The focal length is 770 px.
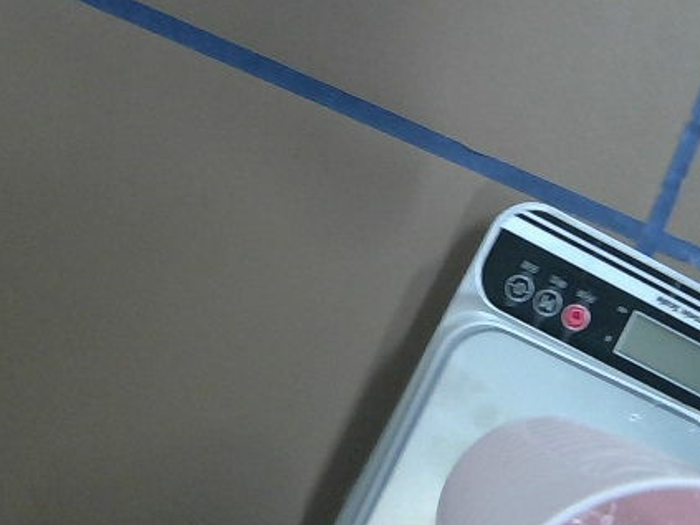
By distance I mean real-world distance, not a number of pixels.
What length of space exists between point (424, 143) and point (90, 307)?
0.552 ft

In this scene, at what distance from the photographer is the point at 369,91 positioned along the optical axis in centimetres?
35.0

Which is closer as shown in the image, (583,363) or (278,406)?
(583,363)

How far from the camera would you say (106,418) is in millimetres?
359

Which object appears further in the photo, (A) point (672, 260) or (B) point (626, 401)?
(A) point (672, 260)

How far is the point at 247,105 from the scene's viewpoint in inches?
13.76

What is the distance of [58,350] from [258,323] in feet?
0.293

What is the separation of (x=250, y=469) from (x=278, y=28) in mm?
201

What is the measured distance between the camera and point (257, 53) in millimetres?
348

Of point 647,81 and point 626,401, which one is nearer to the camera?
point 626,401

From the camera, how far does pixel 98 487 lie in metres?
0.360

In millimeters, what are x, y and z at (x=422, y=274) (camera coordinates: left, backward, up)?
(-34, -358, -5)

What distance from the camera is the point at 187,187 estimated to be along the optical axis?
0.352 meters

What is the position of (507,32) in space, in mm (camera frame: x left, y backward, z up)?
(-73, -350, 107)

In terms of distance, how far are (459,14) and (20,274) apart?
231 millimetres

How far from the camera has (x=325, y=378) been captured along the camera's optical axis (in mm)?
360

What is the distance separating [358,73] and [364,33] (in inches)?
0.73

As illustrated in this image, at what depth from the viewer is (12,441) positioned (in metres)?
0.358

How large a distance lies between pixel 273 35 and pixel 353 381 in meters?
0.163

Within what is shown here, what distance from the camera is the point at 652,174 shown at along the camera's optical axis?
0.357 m

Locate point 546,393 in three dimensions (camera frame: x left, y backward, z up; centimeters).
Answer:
(-8.5, -33.1, -5.6)
